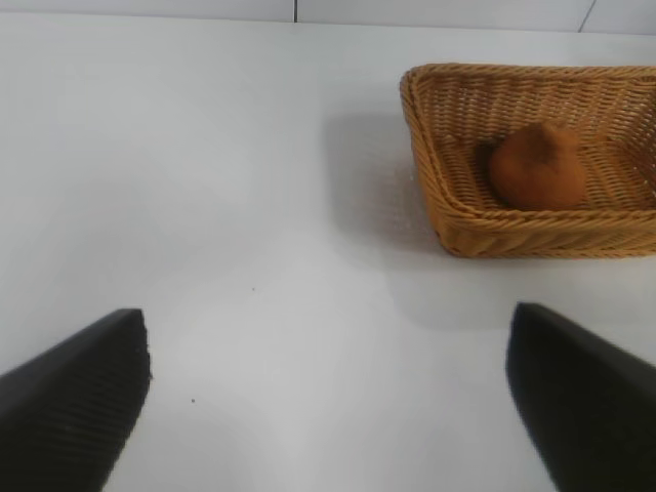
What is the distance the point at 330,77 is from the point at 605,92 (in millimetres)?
289

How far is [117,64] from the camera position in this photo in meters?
0.591

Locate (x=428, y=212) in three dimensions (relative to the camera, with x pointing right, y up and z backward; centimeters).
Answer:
(8.1, 1.6, -45.1)

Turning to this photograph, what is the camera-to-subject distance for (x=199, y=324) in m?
0.406

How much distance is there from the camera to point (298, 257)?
452 millimetres

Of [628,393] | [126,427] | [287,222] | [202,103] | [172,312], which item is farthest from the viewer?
[202,103]

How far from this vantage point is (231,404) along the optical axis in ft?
1.216

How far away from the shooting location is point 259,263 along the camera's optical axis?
1.460 feet

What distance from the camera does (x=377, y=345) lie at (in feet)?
1.341

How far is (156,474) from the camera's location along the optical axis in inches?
13.36

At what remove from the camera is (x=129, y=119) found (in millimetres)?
538

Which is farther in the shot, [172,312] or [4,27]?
[4,27]

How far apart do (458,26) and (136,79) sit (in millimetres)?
415

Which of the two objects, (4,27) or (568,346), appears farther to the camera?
(4,27)

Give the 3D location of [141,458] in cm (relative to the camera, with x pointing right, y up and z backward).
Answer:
(-12.4, -14.7, -34.4)

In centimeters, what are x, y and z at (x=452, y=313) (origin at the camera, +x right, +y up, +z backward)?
(9.7, -6.7, -43.4)

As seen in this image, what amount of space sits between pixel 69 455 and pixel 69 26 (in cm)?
65.9

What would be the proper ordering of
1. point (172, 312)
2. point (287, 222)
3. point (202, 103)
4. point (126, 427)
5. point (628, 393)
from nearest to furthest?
1. point (628, 393)
2. point (126, 427)
3. point (172, 312)
4. point (287, 222)
5. point (202, 103)

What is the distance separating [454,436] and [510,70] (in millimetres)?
336

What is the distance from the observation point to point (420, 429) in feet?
1.220

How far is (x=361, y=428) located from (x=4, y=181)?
0.374 metres

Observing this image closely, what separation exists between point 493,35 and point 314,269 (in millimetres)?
451

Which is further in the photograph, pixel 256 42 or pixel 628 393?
pixel 256 42
